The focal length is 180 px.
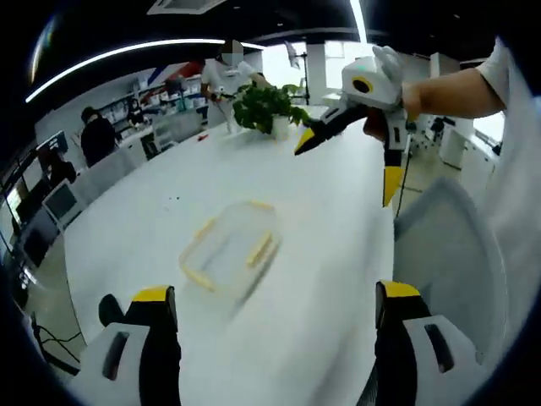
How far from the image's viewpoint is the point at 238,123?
748mm

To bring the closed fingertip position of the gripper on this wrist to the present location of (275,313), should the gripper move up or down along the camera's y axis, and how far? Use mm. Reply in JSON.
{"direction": "down", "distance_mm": 115}

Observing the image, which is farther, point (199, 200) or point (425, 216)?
point (199, 200)

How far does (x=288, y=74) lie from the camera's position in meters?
4.311

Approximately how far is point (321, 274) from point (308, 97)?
7.706 feet

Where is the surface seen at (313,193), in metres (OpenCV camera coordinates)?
(0.101, -0.028, 0.468)

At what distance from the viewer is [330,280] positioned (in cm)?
27.2

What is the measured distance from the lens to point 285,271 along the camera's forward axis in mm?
294

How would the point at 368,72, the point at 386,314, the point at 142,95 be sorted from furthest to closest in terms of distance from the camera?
the point at 142,95, the point at 368,72, the point at 386,314

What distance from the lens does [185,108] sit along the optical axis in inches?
126.62

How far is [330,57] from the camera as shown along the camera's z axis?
12.383ft

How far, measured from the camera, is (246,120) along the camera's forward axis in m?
0.811

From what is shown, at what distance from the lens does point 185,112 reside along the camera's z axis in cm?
227.1

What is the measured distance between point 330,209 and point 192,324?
0.376 m

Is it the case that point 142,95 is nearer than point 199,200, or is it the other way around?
point 199,200

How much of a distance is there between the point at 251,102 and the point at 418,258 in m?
0.825

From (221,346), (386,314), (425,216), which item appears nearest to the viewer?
(386,314)

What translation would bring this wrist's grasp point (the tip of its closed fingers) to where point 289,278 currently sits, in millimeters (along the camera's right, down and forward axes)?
(27, 75, 158)

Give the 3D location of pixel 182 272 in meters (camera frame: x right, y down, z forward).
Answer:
(-0.180, 0.134, 0.297)

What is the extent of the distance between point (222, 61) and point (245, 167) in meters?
1.368

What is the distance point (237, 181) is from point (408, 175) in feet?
7.999

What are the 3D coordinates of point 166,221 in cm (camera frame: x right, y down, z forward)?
(-29.0, 4.7, 41.9)

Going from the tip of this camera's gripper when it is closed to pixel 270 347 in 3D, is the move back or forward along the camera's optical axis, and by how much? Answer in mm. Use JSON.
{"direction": "forward", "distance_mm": 68}

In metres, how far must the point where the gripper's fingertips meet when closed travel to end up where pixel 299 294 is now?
0.169

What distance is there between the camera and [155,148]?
2.339 meters

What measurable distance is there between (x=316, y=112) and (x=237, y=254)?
53.78 inches

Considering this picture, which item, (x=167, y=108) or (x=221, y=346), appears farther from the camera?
(x=167, y=108)
